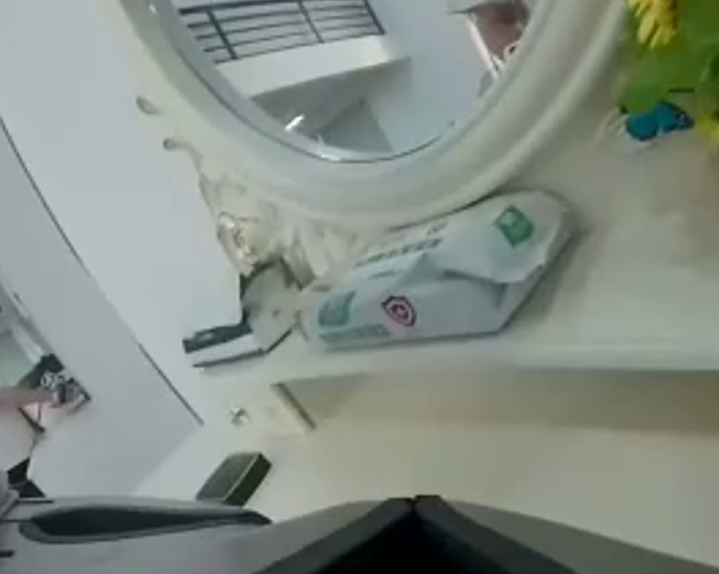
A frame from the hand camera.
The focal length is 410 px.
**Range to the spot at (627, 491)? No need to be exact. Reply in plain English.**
The spot at (627, 491) sits about 17 cm away.

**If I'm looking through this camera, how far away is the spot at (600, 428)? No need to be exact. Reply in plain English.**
It's roughly 21 cm from the lens.

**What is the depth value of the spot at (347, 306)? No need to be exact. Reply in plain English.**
Looks like 24 cm.

